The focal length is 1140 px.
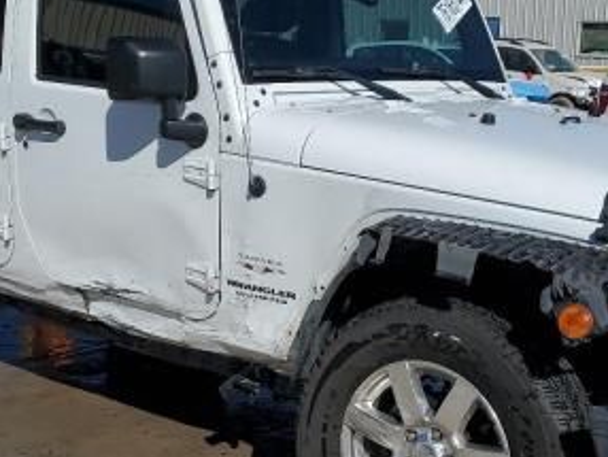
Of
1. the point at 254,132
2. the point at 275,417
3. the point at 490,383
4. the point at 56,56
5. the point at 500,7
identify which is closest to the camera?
the point at 490,383

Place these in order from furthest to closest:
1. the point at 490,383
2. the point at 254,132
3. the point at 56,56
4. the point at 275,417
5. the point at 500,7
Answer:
the point at 500,7 → the point at 275,417 → the point at 56,56 → the point at 254,132 → the point at 490,383

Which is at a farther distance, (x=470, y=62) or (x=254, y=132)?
(x=470, y=62)

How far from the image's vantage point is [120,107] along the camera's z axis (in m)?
4.10

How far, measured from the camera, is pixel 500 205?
10.7 ft

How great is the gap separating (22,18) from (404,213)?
1.96 m

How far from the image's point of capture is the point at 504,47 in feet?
67.0

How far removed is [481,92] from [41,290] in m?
1.96

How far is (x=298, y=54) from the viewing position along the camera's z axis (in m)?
4.08

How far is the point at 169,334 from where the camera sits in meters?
4.14

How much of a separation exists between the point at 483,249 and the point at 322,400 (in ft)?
2.51

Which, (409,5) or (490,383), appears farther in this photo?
(409,5)

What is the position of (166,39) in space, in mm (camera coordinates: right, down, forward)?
(-457, -631, 3857)

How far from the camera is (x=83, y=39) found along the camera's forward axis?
14.2ft

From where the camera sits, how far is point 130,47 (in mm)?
3613

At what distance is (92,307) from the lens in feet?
14.6

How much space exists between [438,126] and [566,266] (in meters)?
0.91

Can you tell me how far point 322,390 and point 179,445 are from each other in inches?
60.4

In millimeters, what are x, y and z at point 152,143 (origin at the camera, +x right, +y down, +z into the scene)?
(-530, -296, 4019)

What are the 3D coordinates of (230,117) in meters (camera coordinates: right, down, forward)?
(-0.24, -0.36, 3.78)

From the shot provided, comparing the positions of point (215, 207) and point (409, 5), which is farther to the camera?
point (409, 5)

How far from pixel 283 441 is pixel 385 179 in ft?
6.09

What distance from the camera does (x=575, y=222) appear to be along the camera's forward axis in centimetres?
313
